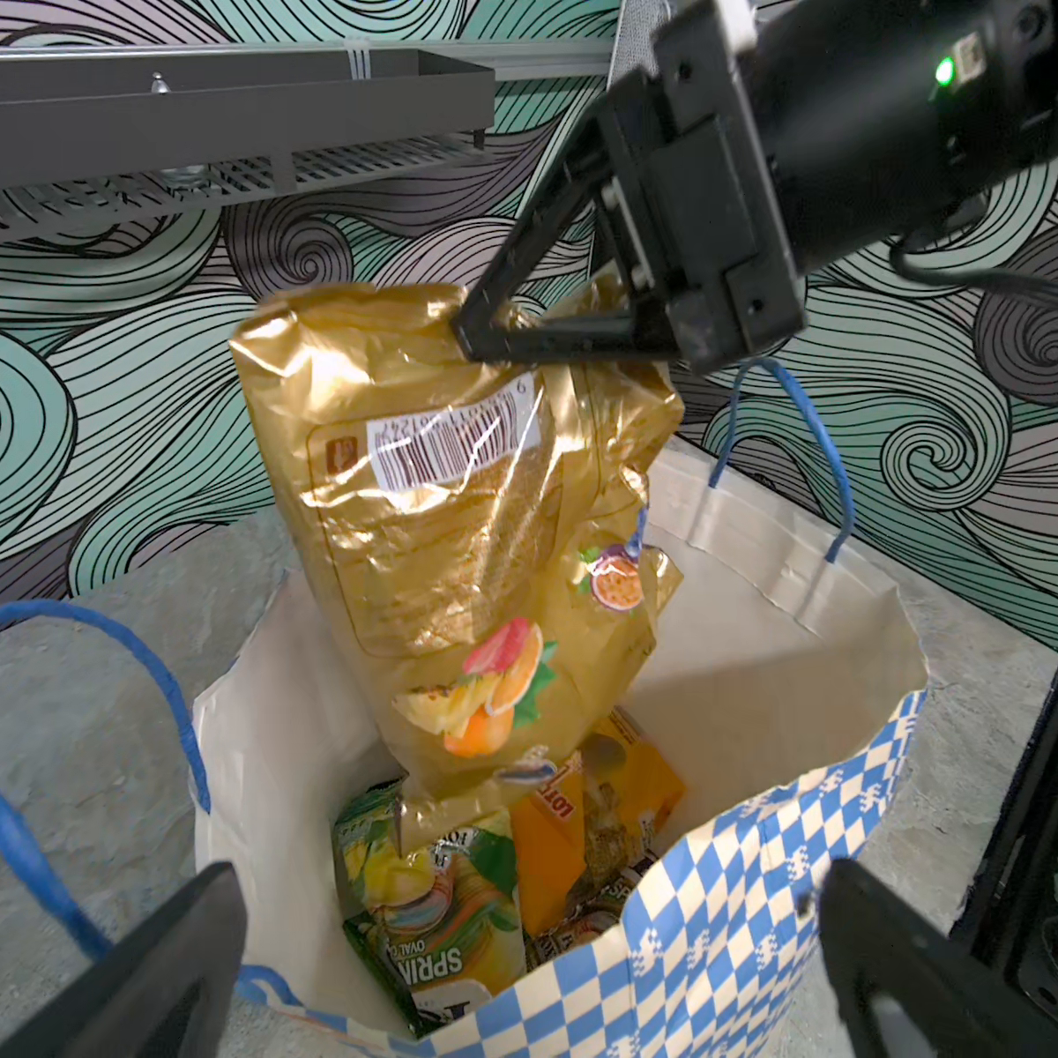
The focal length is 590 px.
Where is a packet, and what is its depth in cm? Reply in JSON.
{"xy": [458, 479], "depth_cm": 19.6}
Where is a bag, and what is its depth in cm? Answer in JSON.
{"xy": [775, 696], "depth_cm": 34.3}
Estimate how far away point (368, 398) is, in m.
0.178
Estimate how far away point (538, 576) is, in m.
0.241
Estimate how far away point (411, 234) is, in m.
0.674
